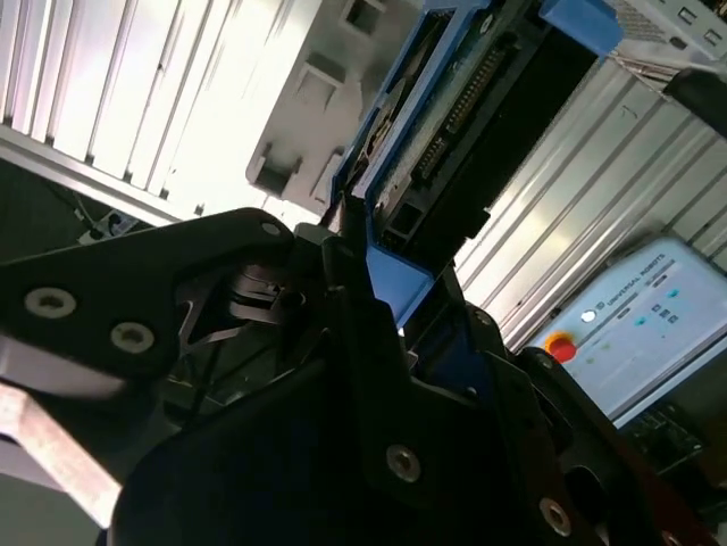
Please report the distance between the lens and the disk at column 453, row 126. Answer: It's roughly 11.7 centimeters from the lens.
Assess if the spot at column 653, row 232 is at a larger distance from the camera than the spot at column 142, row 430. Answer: Yep.
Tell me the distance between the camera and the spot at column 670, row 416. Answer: It's about 178.2 centimeters away.
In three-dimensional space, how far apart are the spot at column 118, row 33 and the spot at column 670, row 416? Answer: roughly 215.8 centimeters
